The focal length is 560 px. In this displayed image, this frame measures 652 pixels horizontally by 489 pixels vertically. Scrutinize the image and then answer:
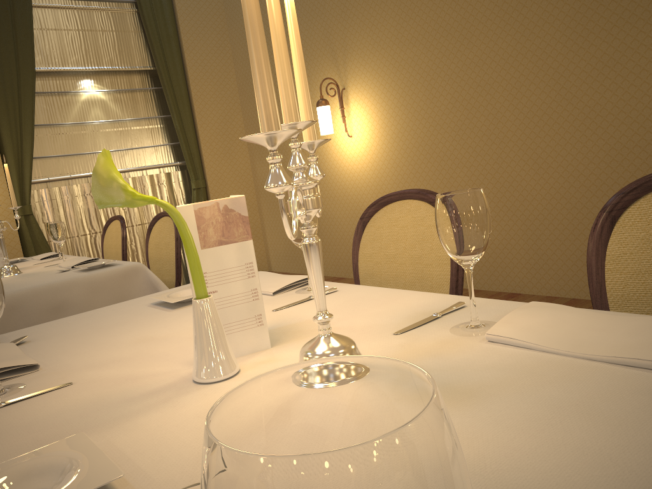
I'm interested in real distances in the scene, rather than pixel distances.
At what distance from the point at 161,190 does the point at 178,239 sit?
10.1ft

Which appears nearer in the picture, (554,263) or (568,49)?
(568,49)

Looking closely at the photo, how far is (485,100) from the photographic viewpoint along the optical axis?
3793mm

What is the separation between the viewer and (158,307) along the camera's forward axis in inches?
59.6

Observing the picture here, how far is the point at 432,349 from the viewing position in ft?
2.84

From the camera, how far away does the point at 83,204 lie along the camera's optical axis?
5367mm

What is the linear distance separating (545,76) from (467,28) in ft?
2.22

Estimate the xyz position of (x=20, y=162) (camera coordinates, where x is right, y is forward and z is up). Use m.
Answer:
(-2.64, 4.88, 0.71)

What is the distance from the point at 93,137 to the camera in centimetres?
545

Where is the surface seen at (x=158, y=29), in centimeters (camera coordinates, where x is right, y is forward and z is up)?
(-167, 562, 214)

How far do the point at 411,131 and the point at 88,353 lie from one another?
11.7ft

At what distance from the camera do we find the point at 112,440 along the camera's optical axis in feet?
2.35

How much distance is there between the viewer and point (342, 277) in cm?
539

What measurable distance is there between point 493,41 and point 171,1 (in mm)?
3539

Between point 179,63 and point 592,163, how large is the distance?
4143 mm

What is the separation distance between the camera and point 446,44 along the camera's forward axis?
395cm

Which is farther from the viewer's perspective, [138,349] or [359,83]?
[359,83]

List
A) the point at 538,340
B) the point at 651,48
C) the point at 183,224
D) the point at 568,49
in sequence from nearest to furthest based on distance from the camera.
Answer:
1. the point at 538,340
2. the point at 183,224
3. the point at 651,48
4. the point at 568,49

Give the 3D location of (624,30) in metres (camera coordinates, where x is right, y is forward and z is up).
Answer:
(1.61, 3.04, 1.15)

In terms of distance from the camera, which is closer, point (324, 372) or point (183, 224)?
point (324, 372)

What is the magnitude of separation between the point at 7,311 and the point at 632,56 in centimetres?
330

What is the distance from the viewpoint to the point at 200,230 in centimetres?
94

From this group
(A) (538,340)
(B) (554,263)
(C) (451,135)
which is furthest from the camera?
(C) (451,135)
